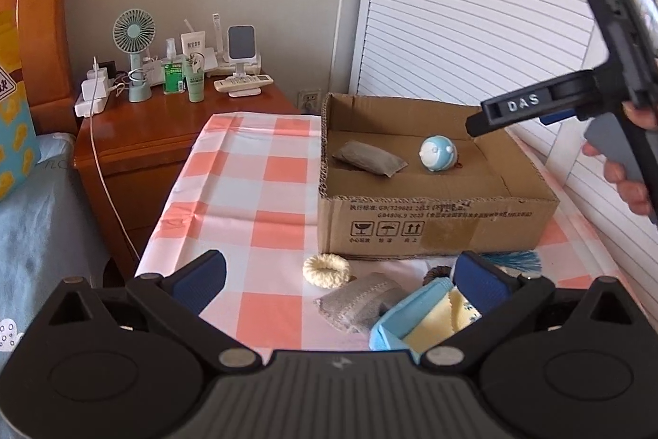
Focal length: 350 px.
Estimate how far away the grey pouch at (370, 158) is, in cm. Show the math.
Physical size ≈ 7.8 cm
Edges: (342, 147), (399, 169)
Size in the image = √((399 − 342)² + (169 − 147)²) = 61 px
Distance from the camera = focal length × physical size / size in the image = 350 × 7.8 / 61 = 44.8 cm
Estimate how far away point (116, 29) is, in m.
0.619
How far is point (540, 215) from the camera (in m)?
0.328
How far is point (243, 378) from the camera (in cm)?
5.2
